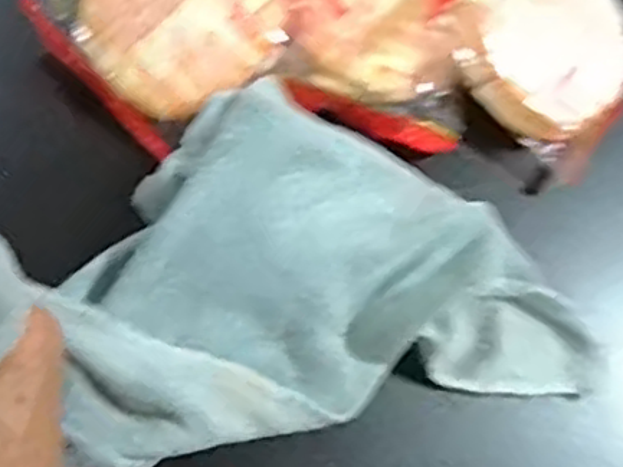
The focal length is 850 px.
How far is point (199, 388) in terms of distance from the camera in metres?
0.310

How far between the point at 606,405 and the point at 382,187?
2.736ft

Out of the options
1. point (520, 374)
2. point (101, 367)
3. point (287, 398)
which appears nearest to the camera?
point (101, 367)

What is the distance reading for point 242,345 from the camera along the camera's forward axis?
0.330m

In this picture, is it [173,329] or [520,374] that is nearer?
[173,329]

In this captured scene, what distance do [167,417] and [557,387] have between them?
0.524 feet

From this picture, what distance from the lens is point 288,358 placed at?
1.099 ft

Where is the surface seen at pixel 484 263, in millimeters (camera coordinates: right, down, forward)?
(62, 12, 343)

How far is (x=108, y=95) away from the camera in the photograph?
0.340 m

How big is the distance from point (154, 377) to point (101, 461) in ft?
0.116

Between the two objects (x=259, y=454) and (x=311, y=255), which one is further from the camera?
(x=259, y=454)

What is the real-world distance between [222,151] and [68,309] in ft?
0.274

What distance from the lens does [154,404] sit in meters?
0.301

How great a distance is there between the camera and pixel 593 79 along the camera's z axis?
1.303 feet

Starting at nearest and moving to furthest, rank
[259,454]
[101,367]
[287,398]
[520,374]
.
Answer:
[101,367] < [287,398] < [520,374] < [259,454]

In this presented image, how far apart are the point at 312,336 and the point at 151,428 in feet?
0.237

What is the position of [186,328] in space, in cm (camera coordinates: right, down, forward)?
(-4.8, 3.6, 32.4)

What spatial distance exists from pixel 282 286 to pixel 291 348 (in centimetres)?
2.5

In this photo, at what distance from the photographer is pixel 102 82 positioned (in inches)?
13.30

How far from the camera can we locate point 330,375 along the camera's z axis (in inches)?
13.37

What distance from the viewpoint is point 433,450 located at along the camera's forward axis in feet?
3.521

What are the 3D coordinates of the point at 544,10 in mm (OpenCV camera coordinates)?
(94, -93, 391)

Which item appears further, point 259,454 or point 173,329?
point 259,454
